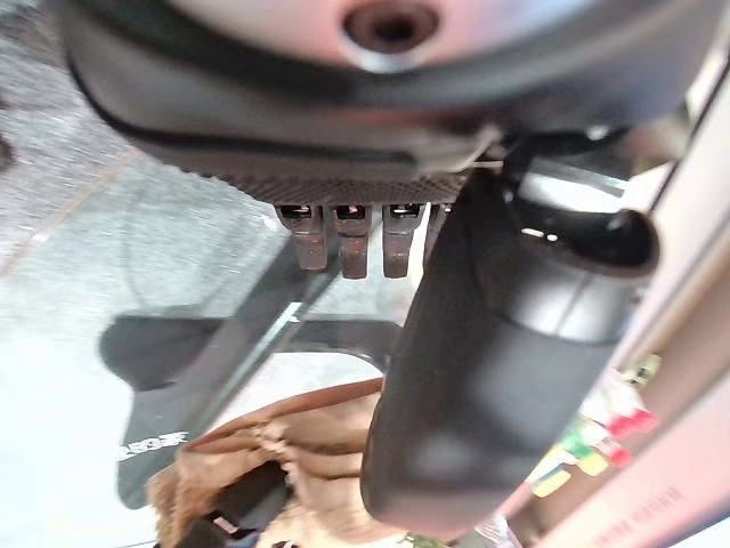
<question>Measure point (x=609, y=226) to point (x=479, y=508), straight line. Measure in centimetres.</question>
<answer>Roughly 7.2 centimetres.</answer>
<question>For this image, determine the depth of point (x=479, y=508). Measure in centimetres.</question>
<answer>Roughly 8.6 centimetres.</answer>
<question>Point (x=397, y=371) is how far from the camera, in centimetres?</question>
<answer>Roughly 8.4 centimetres.</answer>
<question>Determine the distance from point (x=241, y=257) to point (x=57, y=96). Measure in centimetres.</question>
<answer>Roughly 33.5 centimetres.</answer>
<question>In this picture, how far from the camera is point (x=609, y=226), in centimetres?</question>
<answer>Roughly 5.7 centimetres.</answer>
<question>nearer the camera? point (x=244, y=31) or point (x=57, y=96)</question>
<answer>Point (x=244, y=31).</answer>
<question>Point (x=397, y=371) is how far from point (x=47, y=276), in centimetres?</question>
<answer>Roughly 72.8 centimetres.</answer>
